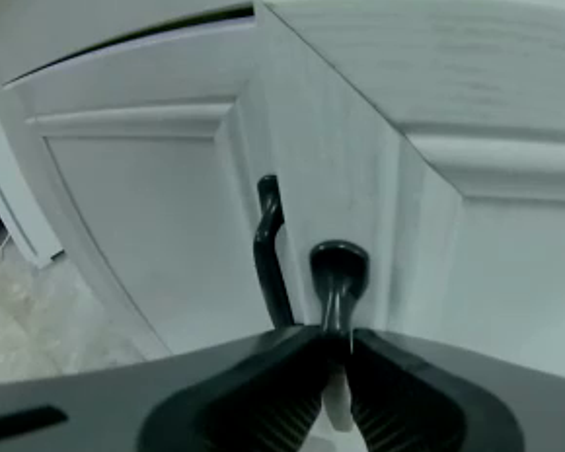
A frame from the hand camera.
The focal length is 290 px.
Which one is more in the foreground, the point at <367, 73> or the point at <88, 139>? the point at <367, 73>
What's the camera depth reading for the point at <82, 145> (centimetres)? Roughly is fine. 19 centimetres
Let me know the depth of the point at <427, 4>. Answer in centimetres. Roughly is fine. 6 centimetres
is the point at <73, 242> behind the point at <174, 37> depth-wise yes
Estimate the true distance between the point at <427, 4> and the point at <82, 145>. Answer in centimetres. Roughly is fine. 22 centimetres
i need the depth for the point at <365, 75>
Answer in centimetres. Roughly is fine. 8 centimetres
Find the real distance, not the image one, between the point at <174, 37> and the point at <88, 139>. Answer in centimetres. Roughly is fine. 11 centimetres
